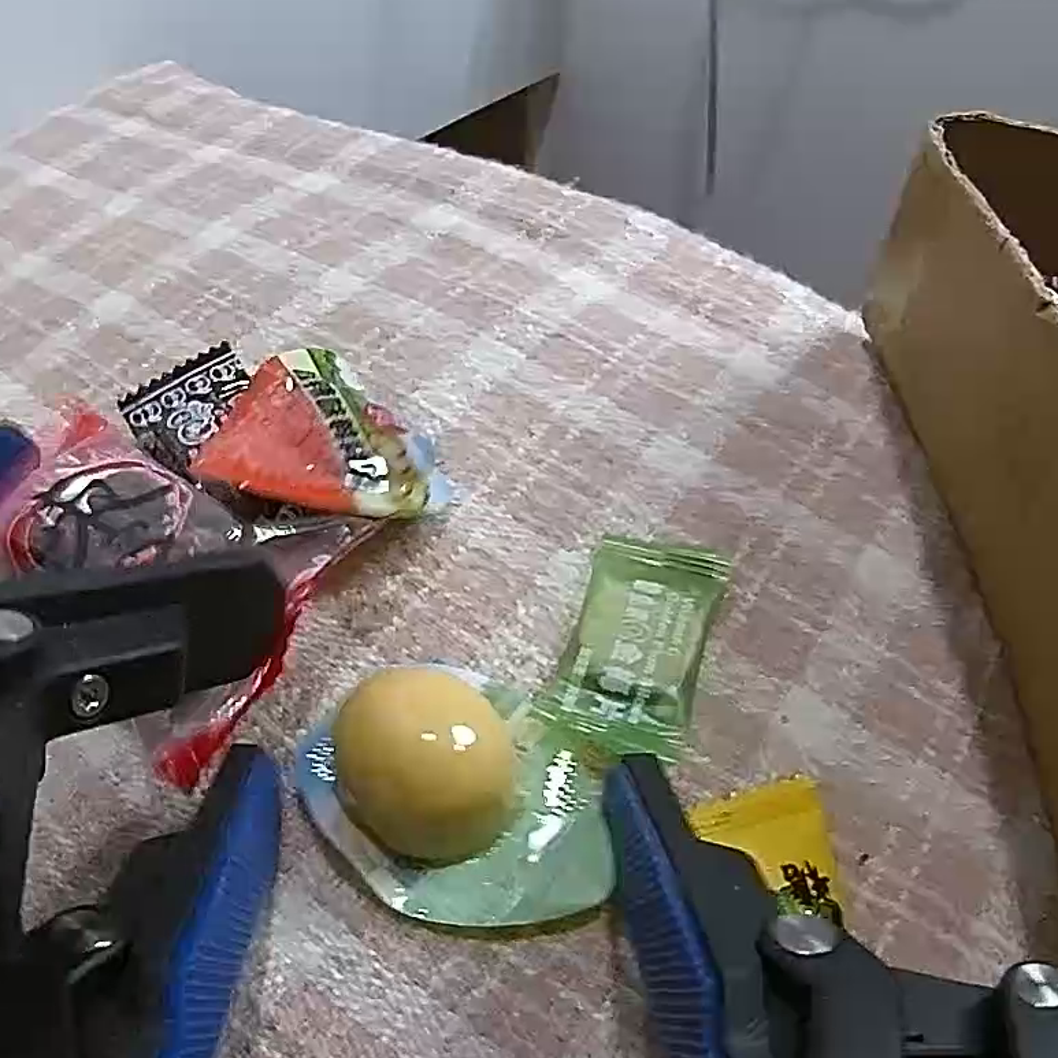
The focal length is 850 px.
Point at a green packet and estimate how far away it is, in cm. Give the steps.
Pixel: (620, 689)
Edge pixels: (573, 628), (699, 663)
Span in pixels = sqrt((699 - 573)**2 + (663 - 628)**2) = 131 px
Physical span ~ 2.2 cm
Depth = focal length * physical span / span in pixels = 850 * 2.2 / 131 = 14.3 cm
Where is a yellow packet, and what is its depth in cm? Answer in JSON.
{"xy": [780, 826], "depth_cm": 11.5}
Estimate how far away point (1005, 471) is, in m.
0.124
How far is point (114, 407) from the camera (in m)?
0.181
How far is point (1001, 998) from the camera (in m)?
0.060
